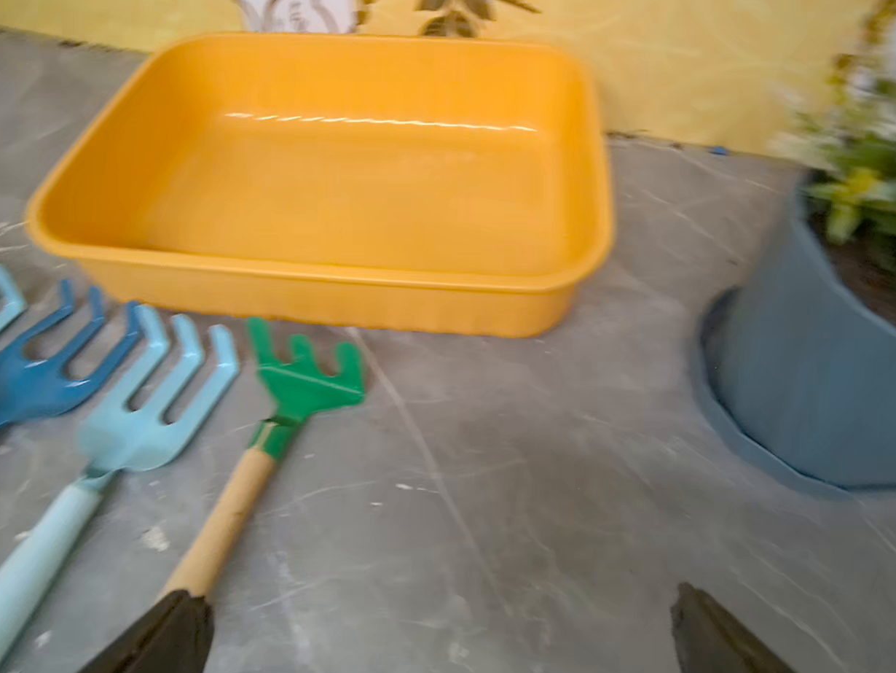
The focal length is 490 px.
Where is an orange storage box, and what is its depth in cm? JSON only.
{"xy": [320, 179], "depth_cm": 42.9}
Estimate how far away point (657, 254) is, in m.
0.373
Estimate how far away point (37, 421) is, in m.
0.309
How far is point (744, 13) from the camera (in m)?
0.370
